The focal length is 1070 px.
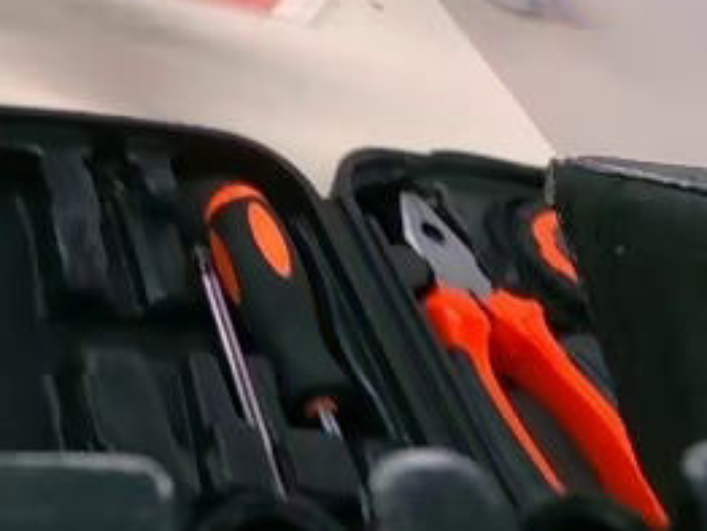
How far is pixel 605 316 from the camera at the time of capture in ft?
0.325

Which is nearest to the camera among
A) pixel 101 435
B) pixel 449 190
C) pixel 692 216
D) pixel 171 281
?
pixel 692 216

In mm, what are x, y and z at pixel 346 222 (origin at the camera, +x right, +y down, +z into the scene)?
(-3, -14, 345)

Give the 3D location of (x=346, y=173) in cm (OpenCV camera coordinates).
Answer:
(-0.3, -3.1, 36.3)

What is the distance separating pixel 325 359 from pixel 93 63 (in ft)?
0.556

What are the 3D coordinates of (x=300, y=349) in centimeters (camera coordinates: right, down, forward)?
(-1.5, 2.2, 29.6)

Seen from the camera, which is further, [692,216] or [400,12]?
[400,12]

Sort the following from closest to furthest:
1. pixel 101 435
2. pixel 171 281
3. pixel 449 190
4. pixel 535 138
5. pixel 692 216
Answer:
1. pixel 692 216
2. pixel 101 435
3. pixel 171 281
4. pixel 449 190
5. pixel 535 138

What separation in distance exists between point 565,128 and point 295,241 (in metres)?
0.229

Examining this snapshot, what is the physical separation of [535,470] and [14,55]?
0.231 meters

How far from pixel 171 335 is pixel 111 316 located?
17mm

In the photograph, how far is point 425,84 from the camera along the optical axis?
499mm

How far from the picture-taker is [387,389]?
11.71 inches

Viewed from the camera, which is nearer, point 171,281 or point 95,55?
point 171,281

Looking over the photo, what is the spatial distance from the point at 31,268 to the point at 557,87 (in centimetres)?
33.8

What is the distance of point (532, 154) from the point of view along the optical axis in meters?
0.488

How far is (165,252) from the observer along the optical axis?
0.313 m

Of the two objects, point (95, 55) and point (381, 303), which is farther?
point (95, 55)

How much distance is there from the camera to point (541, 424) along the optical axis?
12.38 inches

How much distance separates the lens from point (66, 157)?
12.40 inches

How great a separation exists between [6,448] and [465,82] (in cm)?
32.9

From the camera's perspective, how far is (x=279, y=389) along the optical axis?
28.9 centimetres

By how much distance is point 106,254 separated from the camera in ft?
0.996
